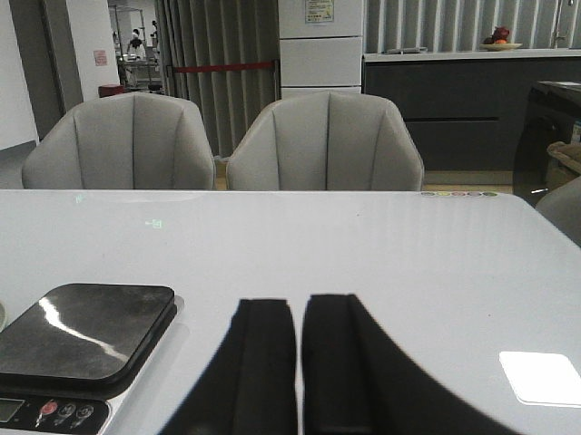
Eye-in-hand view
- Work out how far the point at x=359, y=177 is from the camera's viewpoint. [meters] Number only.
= 1.141
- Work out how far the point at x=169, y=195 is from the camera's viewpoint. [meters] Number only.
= 0.901
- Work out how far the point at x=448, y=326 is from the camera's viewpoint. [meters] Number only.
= 0.461
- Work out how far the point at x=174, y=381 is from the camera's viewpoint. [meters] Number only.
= 0.393
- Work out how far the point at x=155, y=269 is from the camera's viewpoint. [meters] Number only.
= 0.596
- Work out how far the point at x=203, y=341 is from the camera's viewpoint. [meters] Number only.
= 0.445
